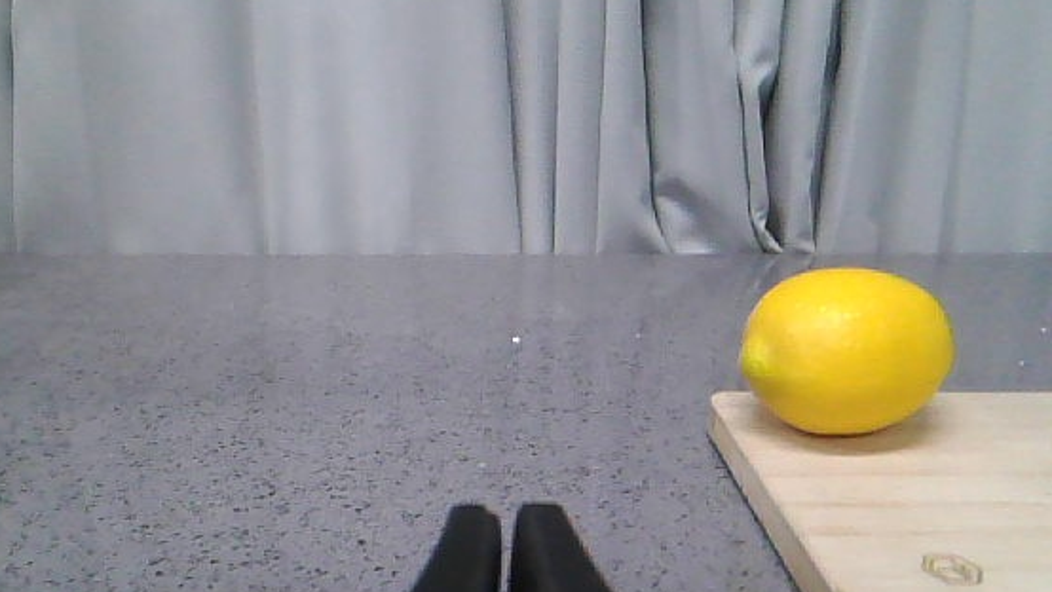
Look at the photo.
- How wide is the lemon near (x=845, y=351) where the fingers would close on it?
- 8.0 centimeters.
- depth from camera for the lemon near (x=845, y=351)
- 34.4 centimeters.
